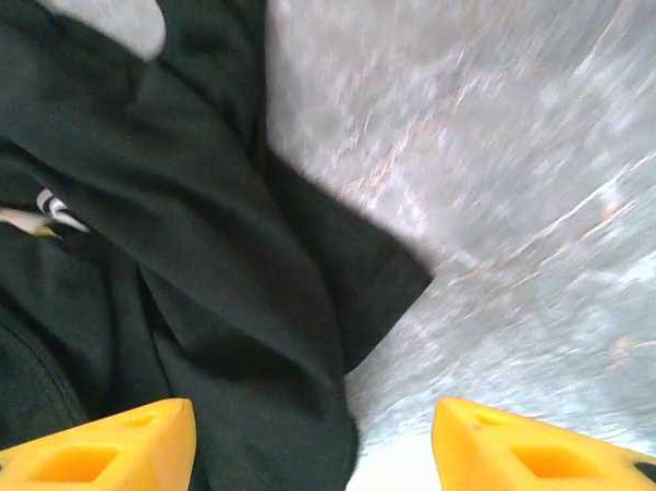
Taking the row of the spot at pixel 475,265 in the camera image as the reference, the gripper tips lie below it.
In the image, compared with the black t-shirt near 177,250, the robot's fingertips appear lower.
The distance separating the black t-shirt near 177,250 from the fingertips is 9.9 cm.
